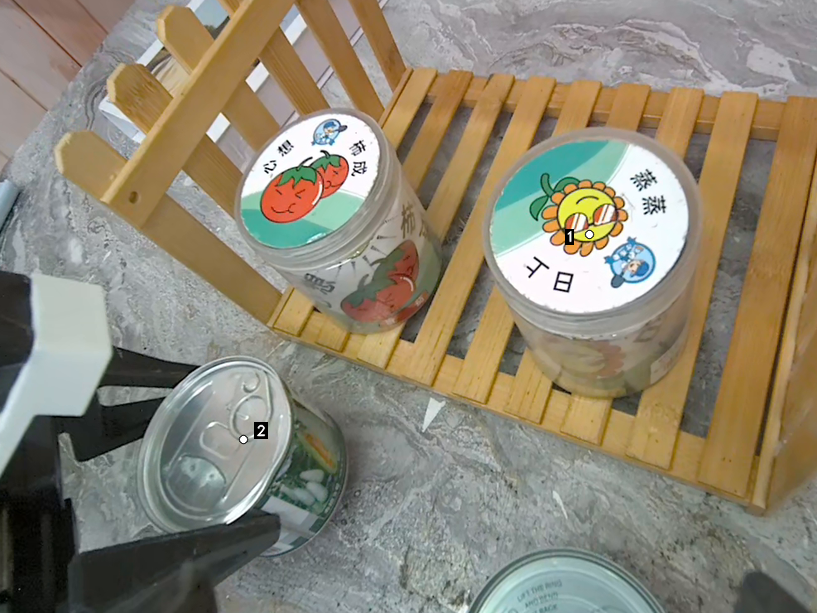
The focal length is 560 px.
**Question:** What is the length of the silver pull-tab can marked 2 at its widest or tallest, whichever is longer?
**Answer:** about 0.094 m

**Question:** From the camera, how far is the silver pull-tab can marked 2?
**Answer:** about 0.246 m

